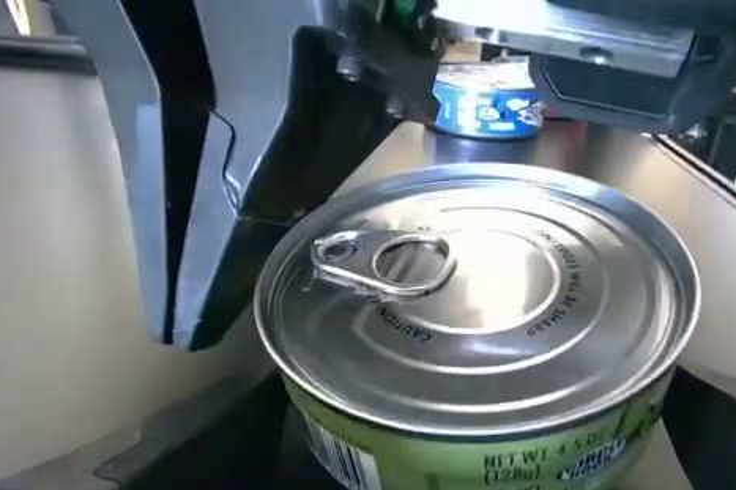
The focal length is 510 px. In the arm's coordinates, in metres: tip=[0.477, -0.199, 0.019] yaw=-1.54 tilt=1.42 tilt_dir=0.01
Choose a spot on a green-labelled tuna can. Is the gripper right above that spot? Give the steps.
Green-labelled tuna can: at (472, 315)
Spot straight below the gripper: (475, 377)
Gap right in the image ≈ -0.003 m
Gap up in the image ≈ -0.007 m, ignoring height (the point only appears above the landing spot because of the viewpoint)
Image right, in the arm's axes = (cos(yaw), sin(yaw)) = (cos(-1.54), sin(-1.54)) = (0.031, -1.000)
Image up, in the arm's axes = (-sin(yaw), cos(yaw)) = (1.000, 0.031)
Move = gap right × image right + gap up × image up = -0.003 × (0.031, -1.000) + (-0.007) × (1.000, 0.031) = (-0.007, 0.003) m
New position = tip + move = (0.477, -0.199) + (-0.007, 0.003) = (0.470, -0.196) m
Length of the move = √((-0.007)² + 0.003²) = 0.008 m
Lined up (within 0.02 m)? 0.008 < 0.02, so yes
